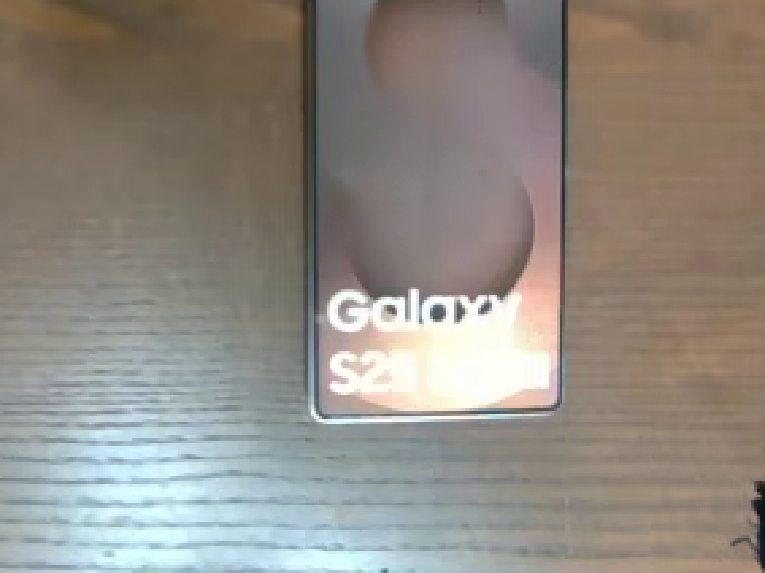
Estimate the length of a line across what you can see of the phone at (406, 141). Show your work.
True size ≈ 7.7 cm
Opposite edges: (309, 141), (563, 141)
Size in pixels = 563 − 309 = 254 px
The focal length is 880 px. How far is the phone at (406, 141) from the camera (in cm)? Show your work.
Distance from the camera = focal length × true size / size in pixels = 880 × 7.7 / 254 = 26.7 cm
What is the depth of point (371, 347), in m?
0.263
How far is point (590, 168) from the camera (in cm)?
27.3
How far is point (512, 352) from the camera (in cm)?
26.8
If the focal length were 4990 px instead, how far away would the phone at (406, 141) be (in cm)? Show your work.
Distance from the camera = focal length × true size / size in pixels = 4990 × 7.7 / 254 = 151.3 cm
